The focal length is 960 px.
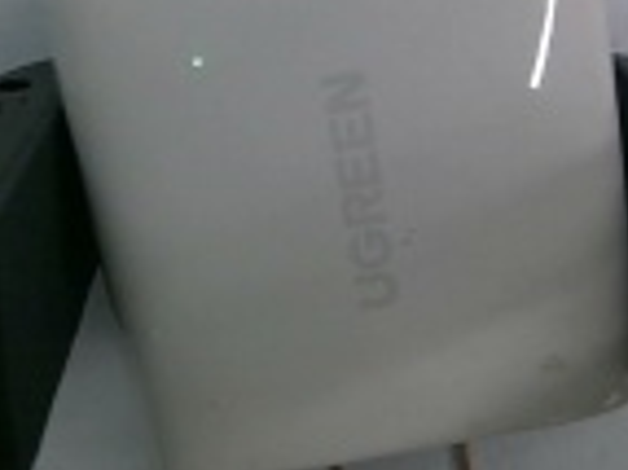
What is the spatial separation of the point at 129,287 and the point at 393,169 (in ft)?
0.078

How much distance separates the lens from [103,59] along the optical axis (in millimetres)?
73

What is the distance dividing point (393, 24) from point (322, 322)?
2.5cm

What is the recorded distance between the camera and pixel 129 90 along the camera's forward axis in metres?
0.073

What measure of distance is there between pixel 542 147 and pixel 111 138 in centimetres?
3.4

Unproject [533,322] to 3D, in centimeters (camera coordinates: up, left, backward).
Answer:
(-0.7, -1.8, -8.2)

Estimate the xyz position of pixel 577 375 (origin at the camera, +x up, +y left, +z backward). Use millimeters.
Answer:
(-12, -22, -84)

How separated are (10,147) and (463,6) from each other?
3.7 centimetres

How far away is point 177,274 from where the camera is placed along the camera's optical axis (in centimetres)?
7.8

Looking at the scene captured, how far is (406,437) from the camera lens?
84mm

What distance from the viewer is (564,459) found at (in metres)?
0.118

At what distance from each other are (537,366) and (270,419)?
0.023 m

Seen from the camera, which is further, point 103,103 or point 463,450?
point 463,450

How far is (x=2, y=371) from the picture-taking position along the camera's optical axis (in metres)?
0.068

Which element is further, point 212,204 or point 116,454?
point 116,454

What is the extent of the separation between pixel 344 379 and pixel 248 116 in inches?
0.94

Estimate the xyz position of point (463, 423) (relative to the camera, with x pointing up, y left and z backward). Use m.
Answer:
(-0.016, -0.013, -0.085)

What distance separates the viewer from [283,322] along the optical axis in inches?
3.16

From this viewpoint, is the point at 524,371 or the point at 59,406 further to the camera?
the point at 59,406

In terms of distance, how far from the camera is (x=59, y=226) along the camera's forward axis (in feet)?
0.262

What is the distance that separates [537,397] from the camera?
84 millimetres
